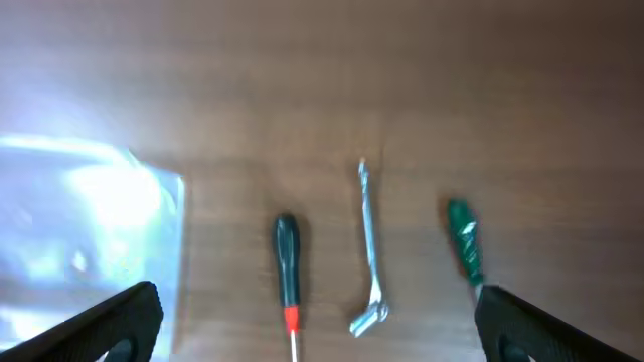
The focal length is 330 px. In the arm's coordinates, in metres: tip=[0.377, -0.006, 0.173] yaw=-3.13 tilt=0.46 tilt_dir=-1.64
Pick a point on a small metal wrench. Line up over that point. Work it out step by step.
Small metal wrench: pixel (376, 312)
Where the gripper would land: (311, 226)
Offset right in the picture: about 0.057 m
Offset up in the picture: about -0.073 m
Picture right, in the arm's axes = (cos(yaw), sin(yaw)) = (cos(-3.13), sin(-3.13)) = (-1.000, -0.012)
Picture up, in the arm's axes = (-sin(yaw), cos(yaw)) = (0.012, -1.000)
Move = offset right * picture right + offset up * picture up = 0.057 * (-1.000, -0.012) + (-0.073) * (0.012, -1.000) = (-0.058, 0.072) m
Goal = tip + move = (0.377, -0.006) + (-0.058, 0.072) = (0.319, 0.066) m
Length of the move = sqrt((-0.058)^2 + 0.072^2) = 0.092 m
Lined up before the move (within 0.02 m)? 0.092 >= 0.02, so no
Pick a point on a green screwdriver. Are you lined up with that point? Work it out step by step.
Green screwdriver: pixel (461, 220)
Where the gripper would land: (311, 226)
Offset right in the picture: about 0.126 m
Offset up in the picture: about 0.007 m
Picture right, in the arm's axes = (cos(yaw), sin(yaw)) = (cos(-3.13), sin(-3.13)) = (-1.000, -0.012)
Picture up, in the arm's axes = (-sin(yaw), cos(yaw)) = (0.012, -1.000)
Move = offset right * picture right + offset up * picture up = 0.126 * (-1.000, -0.012) + 0.007 * (0.012, -1.000) = (-0.126, -0.009) m
Goal = tip + move = (0.377, -0.006) + (-0.126, -0.009) = (0.251, -0.015) m
Length of the move = sqrt((-0.126)^2 + (-0.009)^2) = 0.126 m
Lined up (within 0.02 m)? 0.126 >= 0.02, so no
